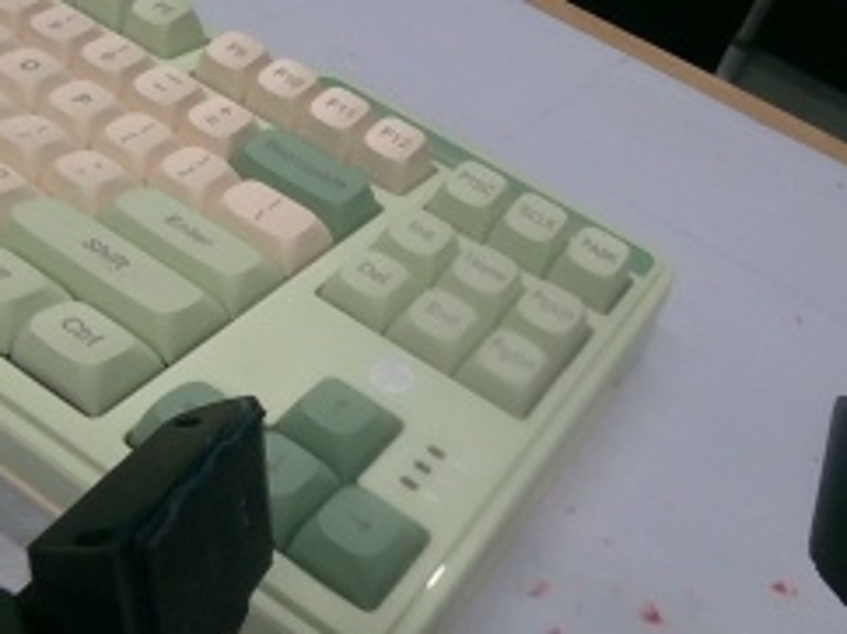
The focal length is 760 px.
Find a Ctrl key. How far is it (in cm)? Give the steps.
Location: (78, 352)
Opposite edges: (31, 318), (130, 390)
Size in the image = √((130 - 31)² + (390 - 318)²) = 122 px
True size ≈ 2.3 cm
Depth = focal length × true size / size in the image = 760 × 2.3 / 122 = 14.3 cm
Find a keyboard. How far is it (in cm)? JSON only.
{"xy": [103, 222], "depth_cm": 17.4}
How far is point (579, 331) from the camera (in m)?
0.18
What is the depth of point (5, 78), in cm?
19.5
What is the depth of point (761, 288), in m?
0.29
